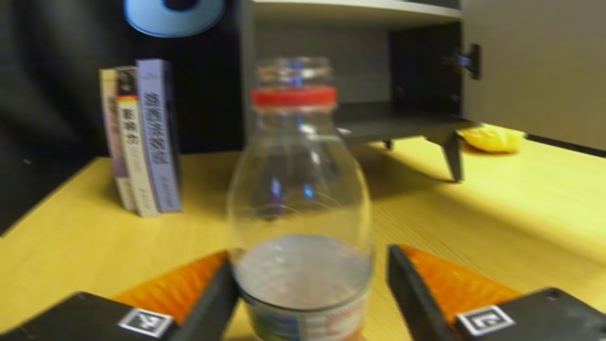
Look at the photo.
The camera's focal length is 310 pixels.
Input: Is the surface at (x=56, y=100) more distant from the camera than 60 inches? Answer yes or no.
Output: No
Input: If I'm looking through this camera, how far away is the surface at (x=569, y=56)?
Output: Approximately 8.9 inches
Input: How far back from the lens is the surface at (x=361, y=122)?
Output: Approximately 18.3 inches
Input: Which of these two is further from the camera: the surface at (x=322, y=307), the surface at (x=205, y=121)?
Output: The surface at (x=205, y=121)
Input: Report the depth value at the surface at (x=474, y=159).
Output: Approximately 24.5 inches
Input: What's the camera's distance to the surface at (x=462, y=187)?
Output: Approximately 19.4 inches
